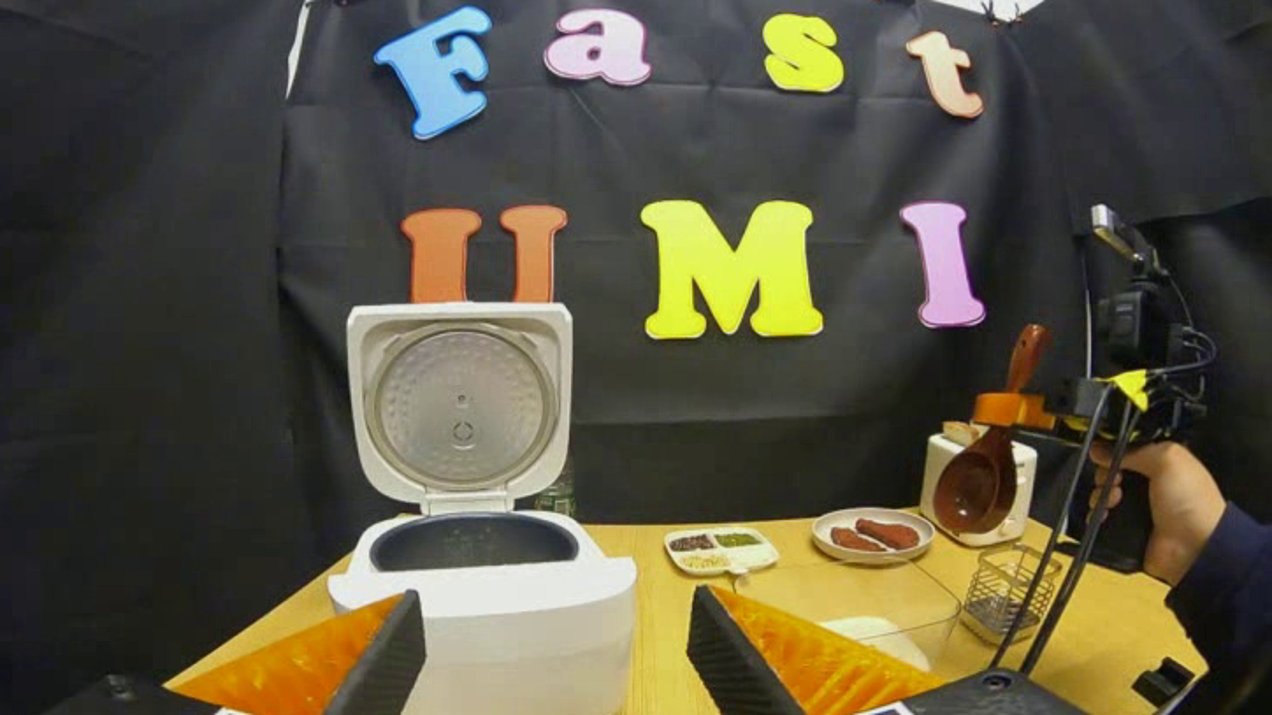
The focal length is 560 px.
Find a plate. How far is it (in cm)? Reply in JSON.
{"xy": [882, 515], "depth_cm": 76.9}
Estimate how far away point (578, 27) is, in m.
0.959
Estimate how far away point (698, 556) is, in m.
0.710
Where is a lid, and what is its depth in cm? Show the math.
Position in the image: (461, 366)
Opposite edges: (352, 408), (570, 408)
Apparent span = 570 − 352 = 218 px
True span ≈ 22.2 cm
Distance from the camera = focal length × true span ÷ apparent span = 560 × 22.2 ÷ 218 = 57.0 cm
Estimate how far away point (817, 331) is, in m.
0.949
